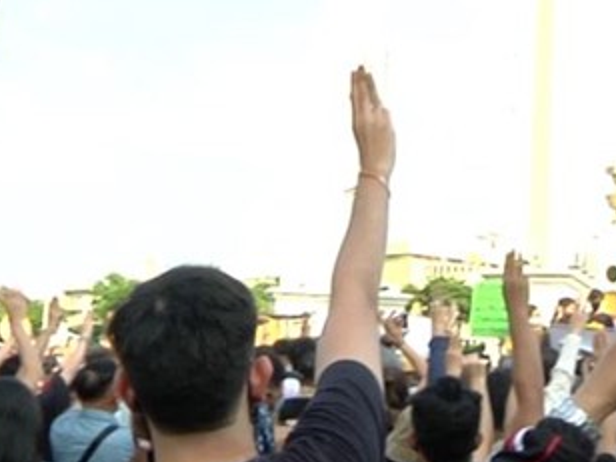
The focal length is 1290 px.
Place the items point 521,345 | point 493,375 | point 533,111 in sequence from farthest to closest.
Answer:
point 533,111 > point 493,375 > point 521,345

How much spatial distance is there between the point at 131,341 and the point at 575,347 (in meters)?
2.48

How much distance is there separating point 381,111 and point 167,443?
90 cm

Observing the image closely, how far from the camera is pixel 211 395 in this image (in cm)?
227

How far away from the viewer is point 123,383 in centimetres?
243

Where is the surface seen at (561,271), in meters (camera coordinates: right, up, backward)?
(8.19, -1.28, -41.19)

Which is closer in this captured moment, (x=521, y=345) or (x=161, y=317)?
(x=161, y=317)

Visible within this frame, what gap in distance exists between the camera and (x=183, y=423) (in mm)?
2286

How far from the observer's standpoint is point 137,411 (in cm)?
237

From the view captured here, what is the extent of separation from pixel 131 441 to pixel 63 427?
588mm

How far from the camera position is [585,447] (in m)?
2.21

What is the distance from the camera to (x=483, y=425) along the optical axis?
4.35 m

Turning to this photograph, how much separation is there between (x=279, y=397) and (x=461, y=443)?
123 inches

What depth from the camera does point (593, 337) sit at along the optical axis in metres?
9.10

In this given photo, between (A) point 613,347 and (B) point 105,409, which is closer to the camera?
(A) point 613,347

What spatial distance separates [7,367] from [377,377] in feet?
21.2

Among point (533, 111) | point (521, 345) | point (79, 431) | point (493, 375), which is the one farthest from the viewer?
point (533, 111)

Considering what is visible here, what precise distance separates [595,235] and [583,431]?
42087mm

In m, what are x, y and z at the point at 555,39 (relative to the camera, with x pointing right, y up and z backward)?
(9.21, 7.19, -47.70)

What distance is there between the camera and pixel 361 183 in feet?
8.91

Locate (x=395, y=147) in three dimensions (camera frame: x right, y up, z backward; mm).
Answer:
(187, 181, -2775)

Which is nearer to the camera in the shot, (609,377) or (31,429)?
(609,377)

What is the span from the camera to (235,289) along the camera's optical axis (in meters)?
2.46
